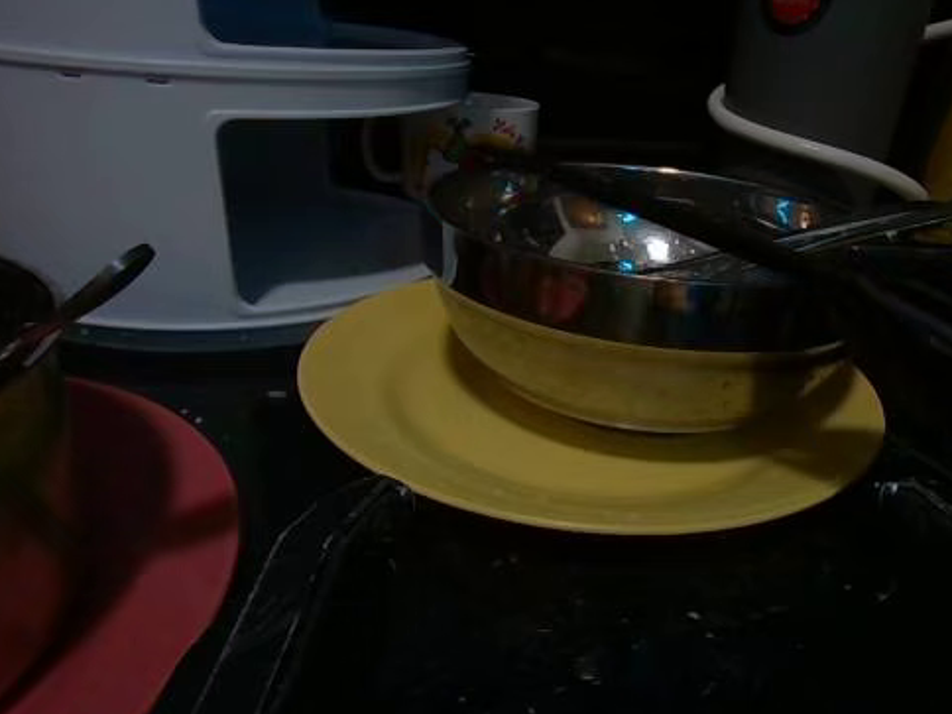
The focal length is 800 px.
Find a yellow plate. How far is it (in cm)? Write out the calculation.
Position in the image: (547, 455)
Opposite edges: (297, 368), (859, 477)
Size in pixels = √((859 - 297)² + (477 - 368)²) = 572 px
True size ≈ 19.2 cm
Distance = focal length × true size / size in pixels = 800 × 19.2 / 572 = 26.9 cm
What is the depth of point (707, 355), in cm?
23.5
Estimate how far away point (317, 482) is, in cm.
25.1
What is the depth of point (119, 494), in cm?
22.1
